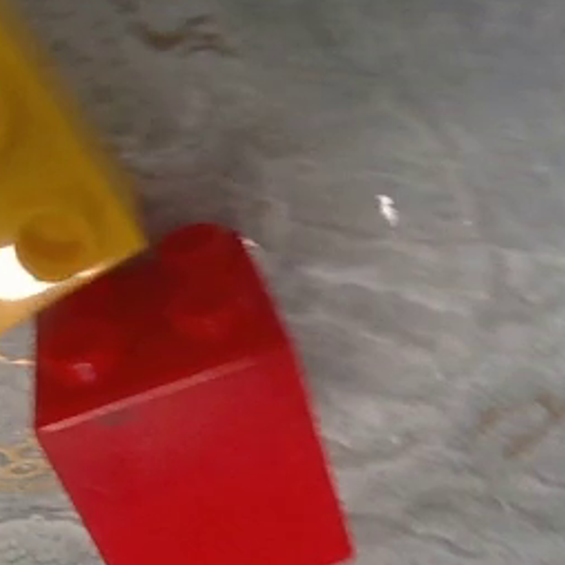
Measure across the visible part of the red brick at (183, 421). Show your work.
True size ≈ 3.1 cm
Endpoints: (51, 467), (303, 381)
Size in the image = √((303 − 51)² + (467 − 381)²) = 266 px
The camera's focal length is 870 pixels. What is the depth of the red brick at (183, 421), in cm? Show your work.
Depth = focal length × true size / size in the image = 870 × 3.1 / 266 = 10.1 cm
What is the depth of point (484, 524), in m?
0.17
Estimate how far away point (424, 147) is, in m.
0.12
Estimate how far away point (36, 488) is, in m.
0.14
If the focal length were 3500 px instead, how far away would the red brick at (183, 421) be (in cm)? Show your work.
Depth = focal length × true size / size in the image = 3500 × 3.1 / 266 = 40.8 cm
